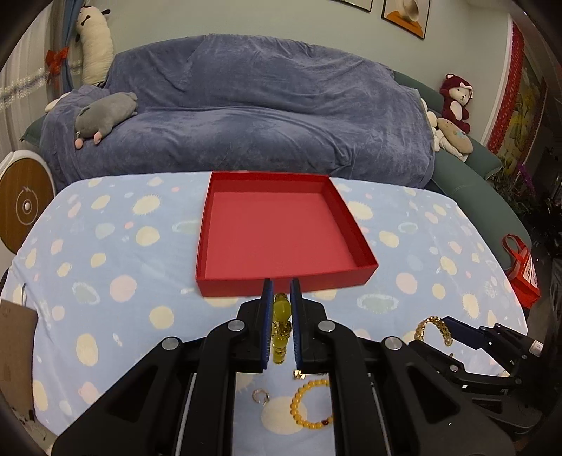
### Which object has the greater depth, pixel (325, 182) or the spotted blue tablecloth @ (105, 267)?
pixel (325, 182)

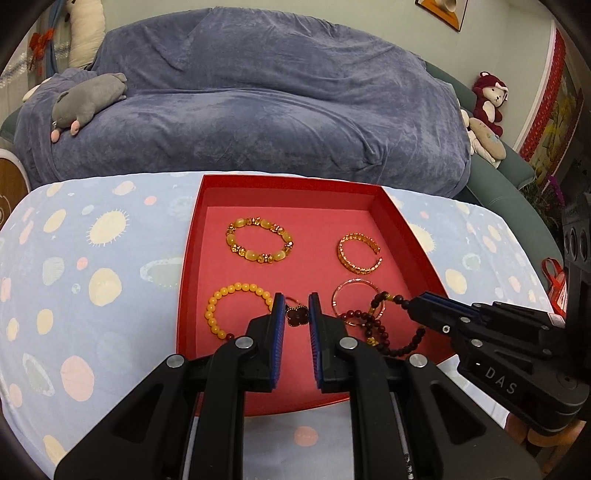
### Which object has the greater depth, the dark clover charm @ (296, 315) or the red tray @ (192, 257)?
the red tray

